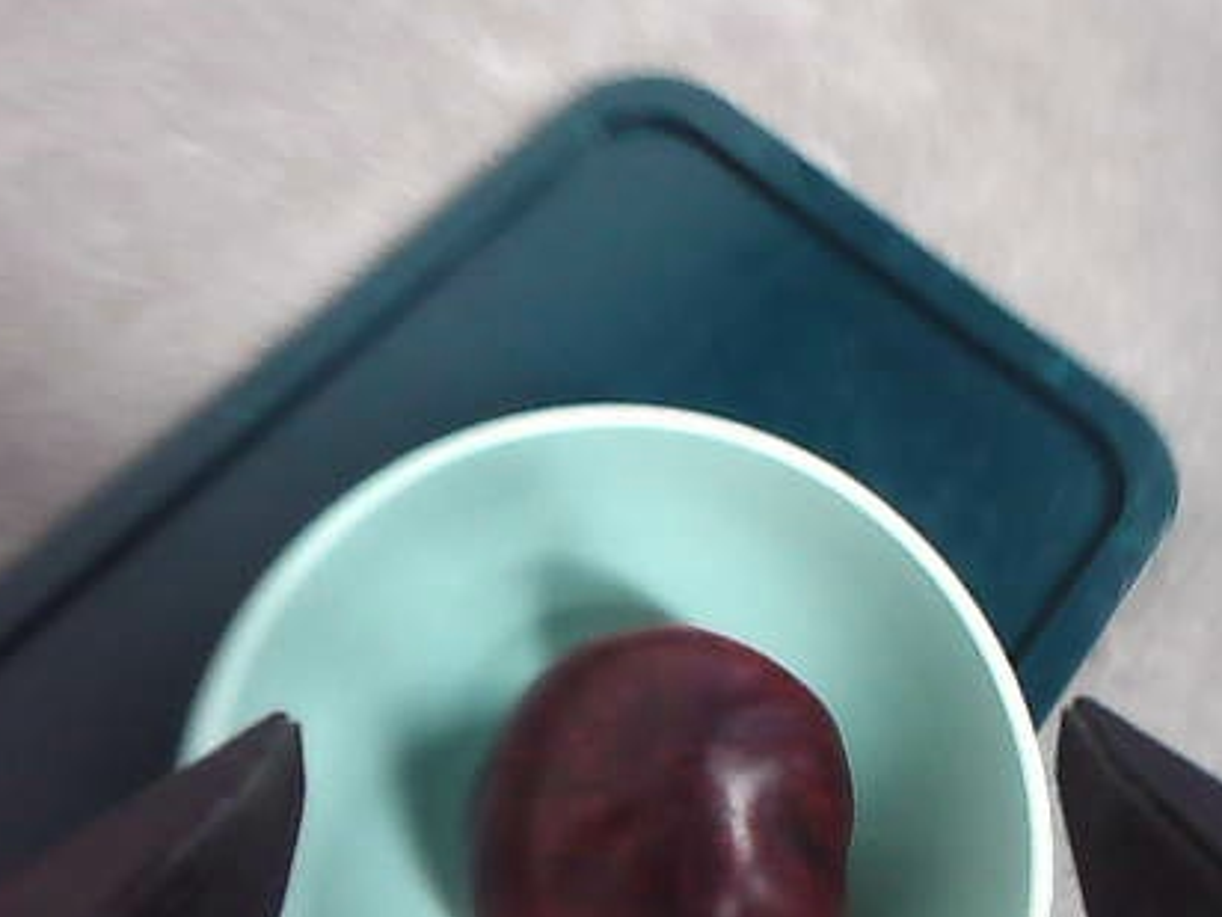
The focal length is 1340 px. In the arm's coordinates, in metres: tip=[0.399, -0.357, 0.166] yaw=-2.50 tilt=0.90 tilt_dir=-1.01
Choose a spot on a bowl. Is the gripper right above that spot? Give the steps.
Bowl: pixel (906, 687)
Spot straight below the gripper: (641, 910)
Error right in the image ≈ 0.044 m
Error up in the image ≈ 0.039 m
Image right, in the arm's axes = (cos(yaw), sin(yaw)) = (cos(-2.50), sin(-2.50)) = (-0.801, -0.598)
Image up, in the arm's axes = (-sin(yaw), cos(yaw)) = (0.598, -0.801)
Move = error right · image right + error up · image up = 0.044 · (-0.801, -0.598) + 0.039 · (0.598, -0.801) = (-0.012, -0.058) m
Goal = tip + move = (0.399, -0.357) + (-0.012, -0.058) = (0.387, -0.415) m
Length of the move = √((-0.012)² + (-0.058)²) = 0.059 m
Lined up (within 0.02 m)? 0.059 ≥ 0.02, so no
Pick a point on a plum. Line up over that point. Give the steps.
Plum: pixel (665, 879)
Spot straight below the gripper: (641, 910)
Error right in the image ≈ 0.003 m
Error up in the image ≈ 0.004 m
Image right, in the arm's axes = (cos(yaw), sin(yaw)) = (cos(-2.50), sin(-2.50)) = (-0.801, -0.598)
Image up, in the arm's axes = (-sin(yaw), cos(yaw)) = (0.598, -0.801)
Move = error right · image right + error up · image up = 0.003 · (-0.801, -0.598) + 0.004 · (0.598, -0.801) = (0.000, -0.005) m
Goal = tip + move = (0.399, -0.357) + (0.000, -0.005) = (0.399, -0.362) m
Length of the move = √(0.000² + (-0.005)²) = 0.005 m
Already lined up (within 0.02 m)? 0.005 < 0.02, so yes
